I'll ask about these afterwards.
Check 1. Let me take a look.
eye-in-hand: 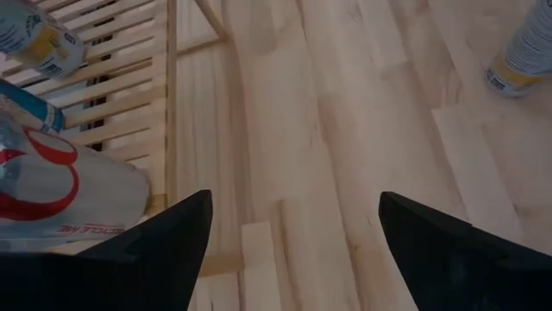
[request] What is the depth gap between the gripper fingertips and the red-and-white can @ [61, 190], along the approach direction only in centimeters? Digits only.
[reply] 4.2
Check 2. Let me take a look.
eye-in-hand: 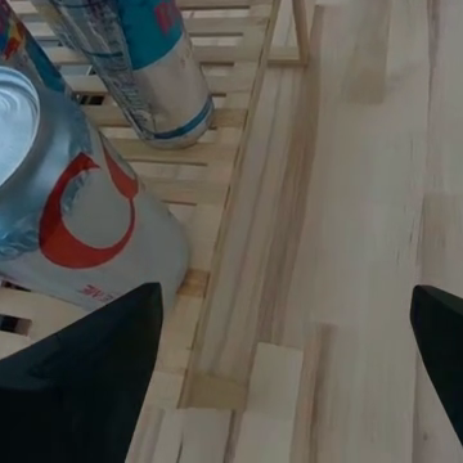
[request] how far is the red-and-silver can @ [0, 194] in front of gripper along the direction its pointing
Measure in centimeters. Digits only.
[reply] 1.6
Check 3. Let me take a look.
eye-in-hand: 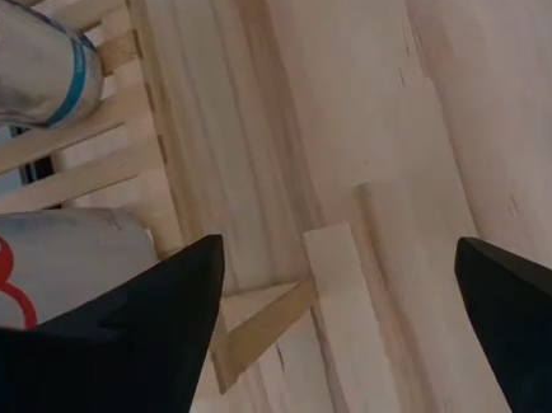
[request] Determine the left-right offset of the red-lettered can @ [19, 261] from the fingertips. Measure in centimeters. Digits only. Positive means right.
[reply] -10.1
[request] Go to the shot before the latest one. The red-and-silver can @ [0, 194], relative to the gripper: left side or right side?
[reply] left
